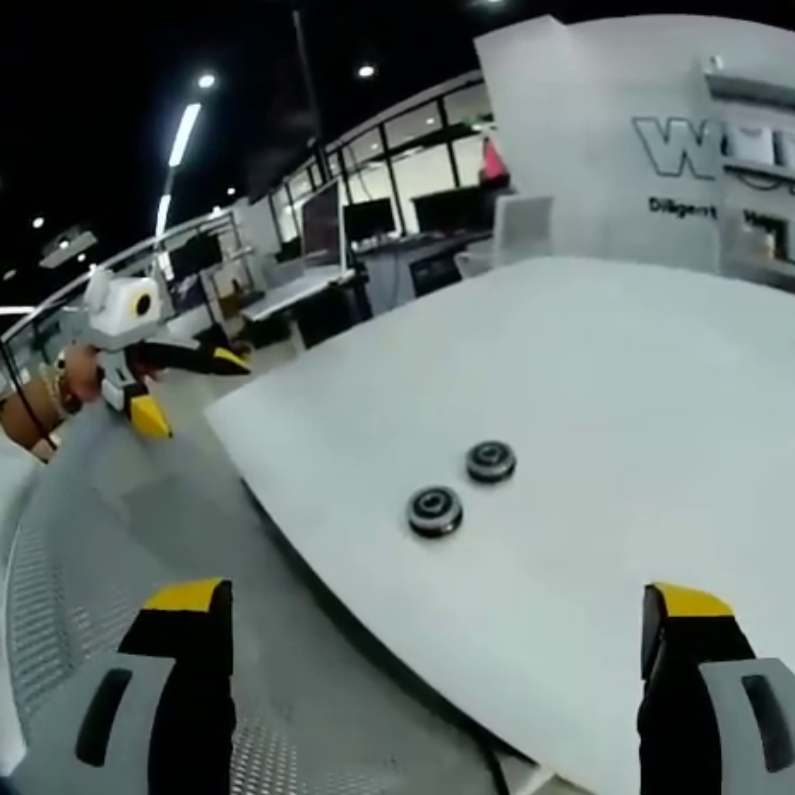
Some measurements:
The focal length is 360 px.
### The small round metal wheel seen at (436, 511) width? A rough figure will do.
40 millimeters.

### Looking at this photo, what's the depth of the small round metal wheel seen at (436, 511)? A rough figure will do.
261 millimeters.

